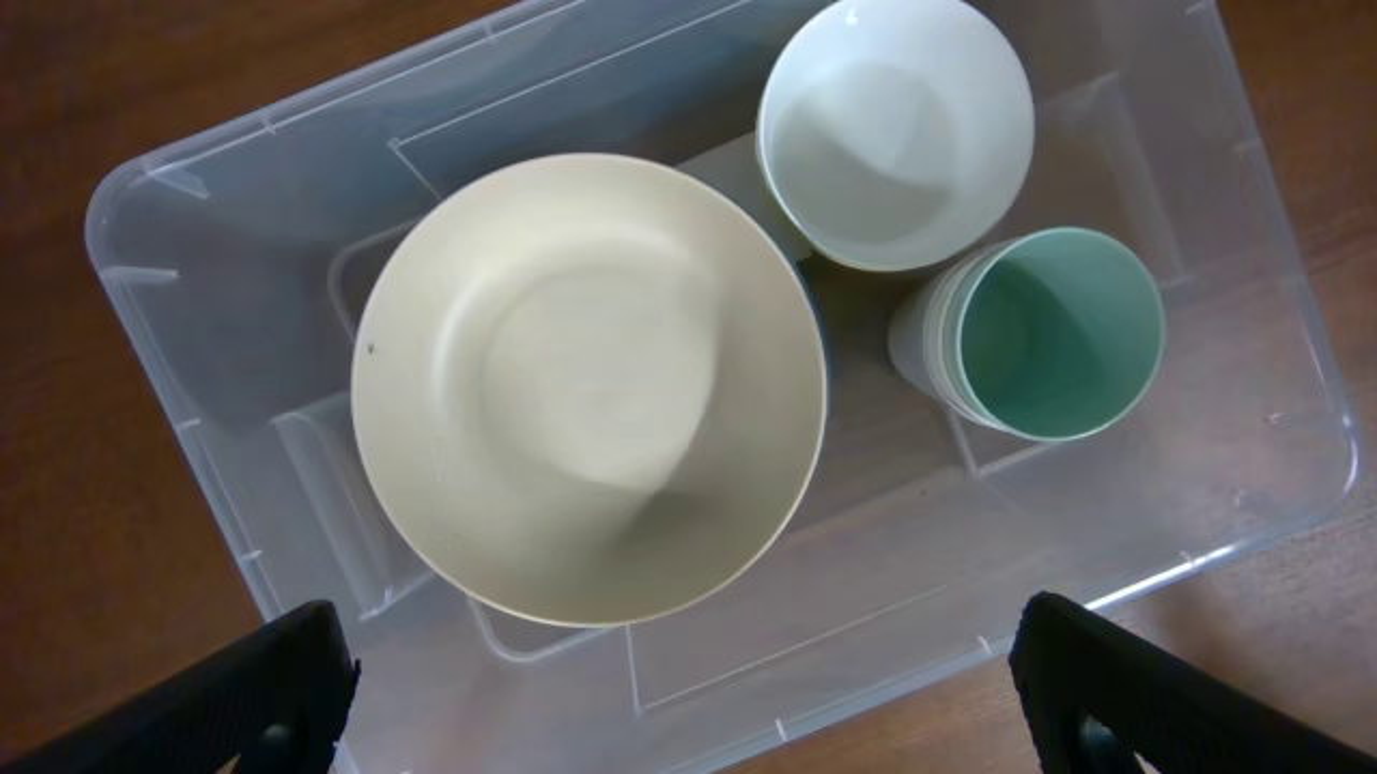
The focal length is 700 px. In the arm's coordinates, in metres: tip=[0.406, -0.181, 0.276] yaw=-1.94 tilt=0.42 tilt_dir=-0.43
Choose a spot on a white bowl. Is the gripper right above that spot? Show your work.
White bowl: pixel (590, 368)
Spot straight below the gripper: (675, 435)
Error right in the image ≈ -0.043 m
Error up in the image ≈ 0.033 m
Image right, in the arm's axes = (cos(yaw), sin(yaw)) = (cos(-1.94), sin(-1.94)) = (-0.361, -0.933)
Image up, in the arm's axes = (-sin(yaw), cos(yaw)) = (0.933, -0.361)
Move = error right * image right + error up * image up = -0.043 * (-0.361, -0.933) + 0.033 * (0.933, -0.361) = (0.046, 0.028) m
Goal = tip + move = (0.406, -0.181) + (0.046, 0.028) = (0.452, -0.153) m
Length of the move = sqrt(0.046^2 + 0.028^2) = 0.054 m
Lined up (within 0.02 m)? 0.054 >= 0.02, so no
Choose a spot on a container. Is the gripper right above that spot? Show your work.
Container: pixel (958, 517)
Spot straight below the gripper: (675, 435)
Error right in the image ≈ 0.156 m
Error up in the image ≈ -0.048 m
Image right, in the arm's axes = (cos(yaw), sin(yaw)) = (cos(-1.94), sin(-1.94)) = (-0.361, -0.933)
Image up, in the arm's axes = (-sin(yaw), cos(yaw)) = (0.933, -0.361)
Move = error right * image right + error up * image up = 0.156 * (-0.361, -0.933) + (-0.048) * (0.933, -0.361) = (-0.101, -0.128) m
Goal = tip + move = (0.406, -0.181) + (-0.101, -0.128) = (0.305, -0.309) m
Length of the move = sqrt((-0.101)^2 + (-0.128)^2) = 0.163 m
Lined up (within 0.02 m)? 0.163 >= 0.02, so no
